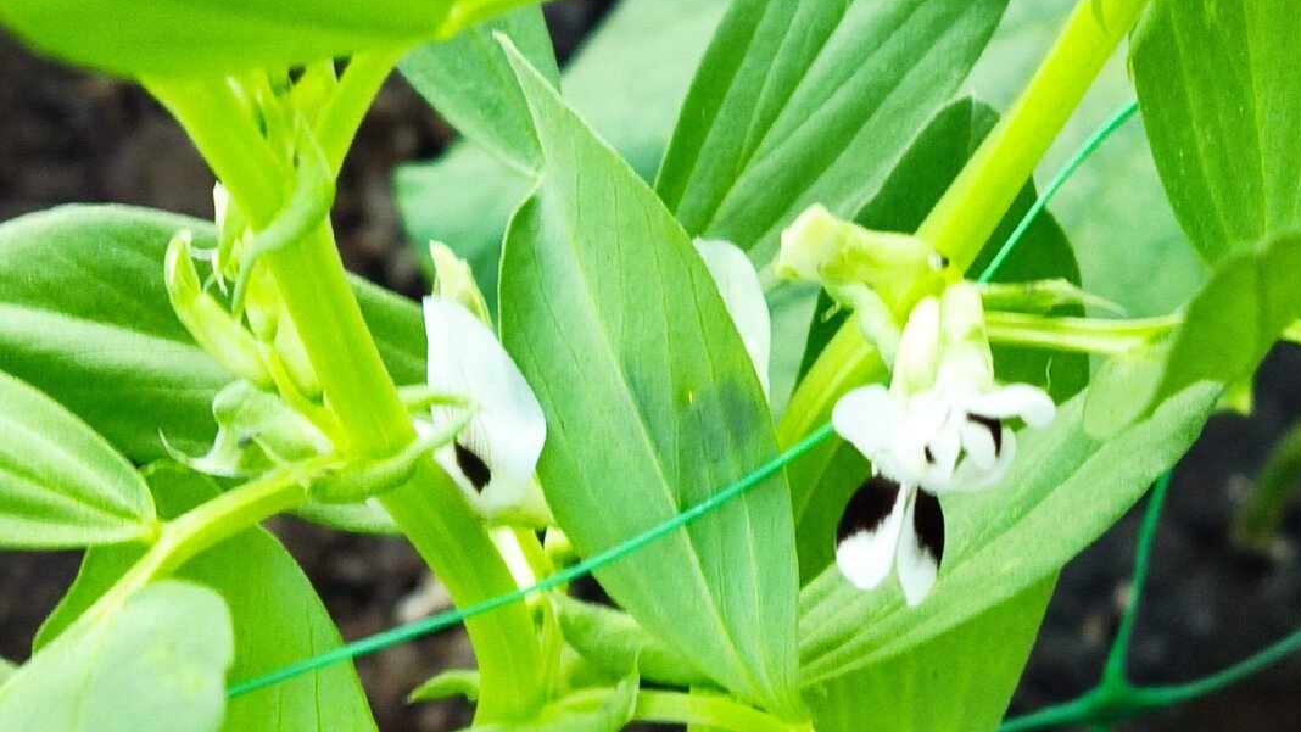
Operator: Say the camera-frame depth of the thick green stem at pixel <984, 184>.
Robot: 261 millimetres
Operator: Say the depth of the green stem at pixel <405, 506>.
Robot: 259 millimetres
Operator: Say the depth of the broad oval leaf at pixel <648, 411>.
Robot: 260 millimetres
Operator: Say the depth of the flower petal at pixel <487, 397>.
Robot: 256 millimetres
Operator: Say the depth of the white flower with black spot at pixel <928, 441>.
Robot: 239 millimetres
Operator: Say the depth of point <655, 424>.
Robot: 260 millimetres
